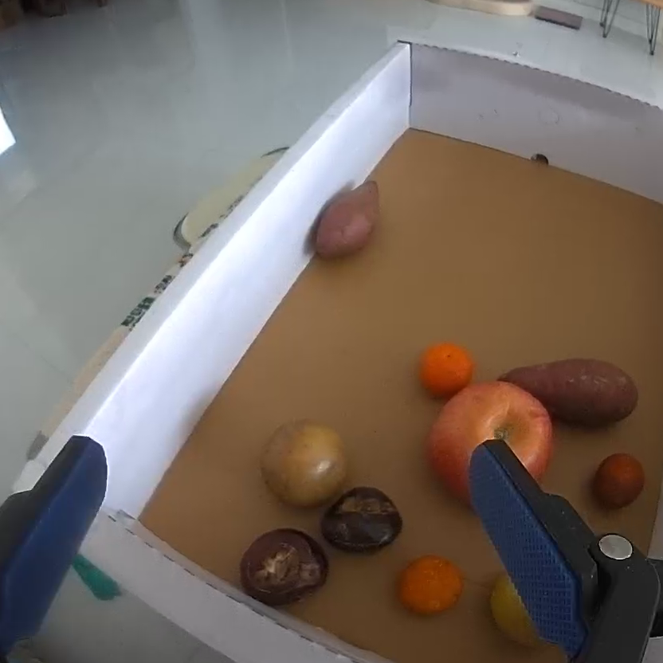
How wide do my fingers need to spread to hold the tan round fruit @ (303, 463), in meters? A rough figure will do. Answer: 0.04 m
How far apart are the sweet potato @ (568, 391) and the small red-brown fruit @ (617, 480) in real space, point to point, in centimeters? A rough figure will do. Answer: 6 cm
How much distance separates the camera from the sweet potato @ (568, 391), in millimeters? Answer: 244 mm
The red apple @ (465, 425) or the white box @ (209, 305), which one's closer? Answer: the red apple
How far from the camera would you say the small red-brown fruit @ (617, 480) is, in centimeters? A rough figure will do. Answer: 21 cm
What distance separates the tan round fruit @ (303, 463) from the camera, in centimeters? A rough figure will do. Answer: 24 cm
